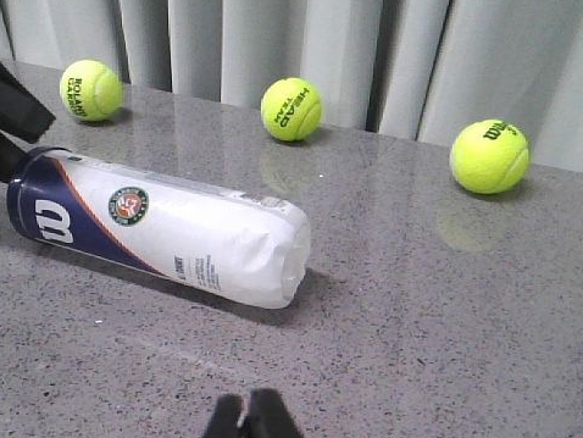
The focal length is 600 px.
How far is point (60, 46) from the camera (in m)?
0.860
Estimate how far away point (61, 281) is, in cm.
44.1
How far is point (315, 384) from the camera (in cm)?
35.9
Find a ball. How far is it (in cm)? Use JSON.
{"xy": [488, 156], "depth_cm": 53.6}
